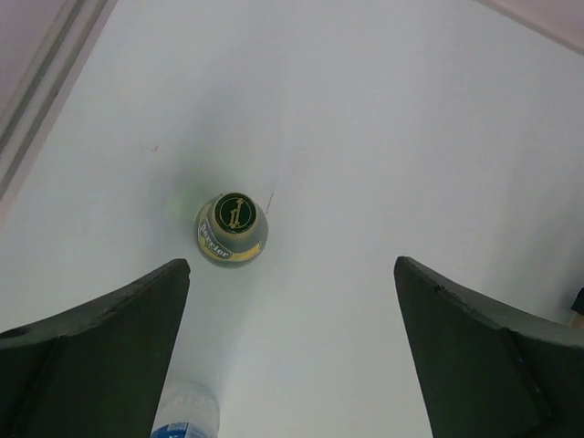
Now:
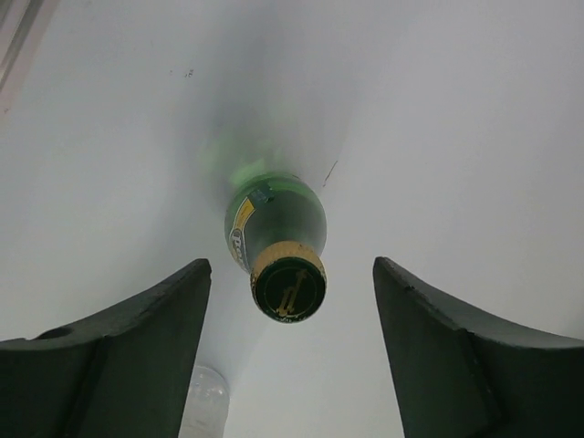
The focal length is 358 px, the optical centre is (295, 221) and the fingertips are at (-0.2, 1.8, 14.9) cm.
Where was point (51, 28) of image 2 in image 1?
[49, 139]
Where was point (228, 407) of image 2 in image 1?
[219, 419]
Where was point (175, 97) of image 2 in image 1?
[146, 166]
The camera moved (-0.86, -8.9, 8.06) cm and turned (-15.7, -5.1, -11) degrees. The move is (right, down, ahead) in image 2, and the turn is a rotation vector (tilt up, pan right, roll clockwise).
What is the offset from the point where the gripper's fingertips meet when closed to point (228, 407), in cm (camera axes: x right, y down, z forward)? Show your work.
In image 1: (219, 419)
Lens distortion: small
Without the rotation = (219, 419) rotated by (15.7, 5.1, 11) degrees = (234, 291)
Parallax in y = 291 - 407 = -116 px
Pixels from centre = 291 - 221 = 70 px
Depth = (focal length * move down - pixels from centre * move ahead) / parallax = (358 * (-8.9) - 70 * 8.06) / (-116) = (-3186.2 - 564.2) / (-116) = -3750.4 / (-116) = 32.3 cm
Right of the camera = (x - centre x) * depth / focal length = (228 - 295) * 32.3 / 358 = -6.0 cm
Down from the camera = (y - centre y) * depth / focal length = (407 - 221) * 32.3 / 358 = 16.8 cm
Offset = (right, down, depth) - fingertips = (-6.0, 16.8, 32.3) - (-0.2, 1.8, 14.9) = (-5.8, 15.0, 17.4) cm
Between the fingers? no
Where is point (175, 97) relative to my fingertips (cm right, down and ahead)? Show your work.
In image 1: (146, 166)
Lens distortion: small
Without the rotation = (146, 166) rotated by (15.7, 5.1, 11) degrees = (194, 35)
Parallax in y = 35 - 97 = -62 px
Pixels from centre = 35 - 221 = -186 px
Depth = (focal length * move down - pixels from centre * move ahead) / parallax = (358 * (-8.9) - (-186) * 8.06) / (-62) = (-3186.2 - (-1499.16)) / (-62) = -1687.04 / (-62) = 27.2 cm
Right of the camera ≈ -9.2 cm
Down from the camera ≈ -9.6 cm
Offset = (right, down, depth) - fingertips = (-9.2, -9.6, 27.2) - (-0.2, 1.8, 14.9) = (-9.0, -11.4, 12.3) cm
Between the fingers? no
